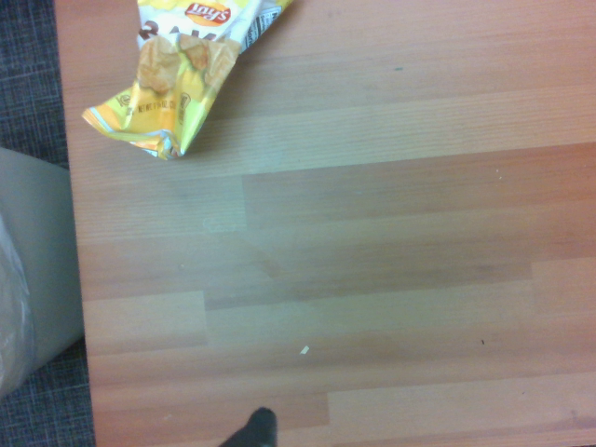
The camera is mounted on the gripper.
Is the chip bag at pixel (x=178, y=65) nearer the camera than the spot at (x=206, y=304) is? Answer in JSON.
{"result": true}
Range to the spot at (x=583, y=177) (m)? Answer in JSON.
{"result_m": 0.428}
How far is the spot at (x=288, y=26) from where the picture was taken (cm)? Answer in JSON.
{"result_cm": 42.9}
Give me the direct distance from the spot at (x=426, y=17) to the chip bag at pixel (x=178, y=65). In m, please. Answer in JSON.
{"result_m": 0.192}
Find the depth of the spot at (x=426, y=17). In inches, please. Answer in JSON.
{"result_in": 16.9}
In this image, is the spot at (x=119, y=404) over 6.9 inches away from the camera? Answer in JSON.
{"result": true}
